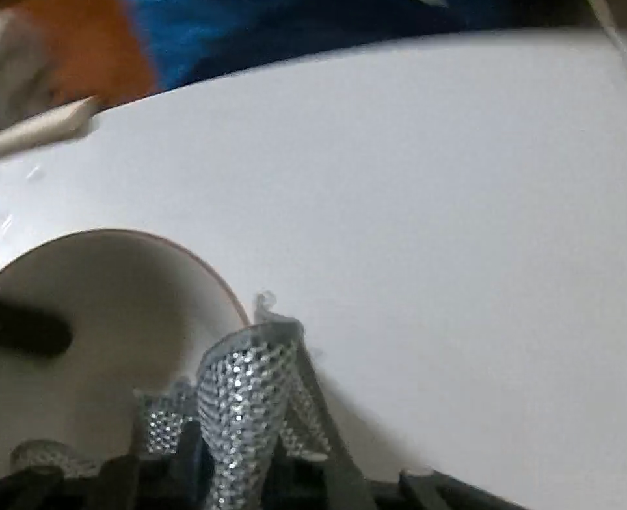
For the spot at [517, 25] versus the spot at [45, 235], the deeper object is the spot at [517, 25].
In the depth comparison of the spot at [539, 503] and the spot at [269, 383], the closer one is the spot at [269, 383].
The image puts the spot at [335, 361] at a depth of 0.190 meters.
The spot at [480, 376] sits 0.186 meters from the camera.
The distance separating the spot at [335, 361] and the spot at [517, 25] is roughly 0.417 meters.
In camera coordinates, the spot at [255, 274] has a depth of 0.211 meters.
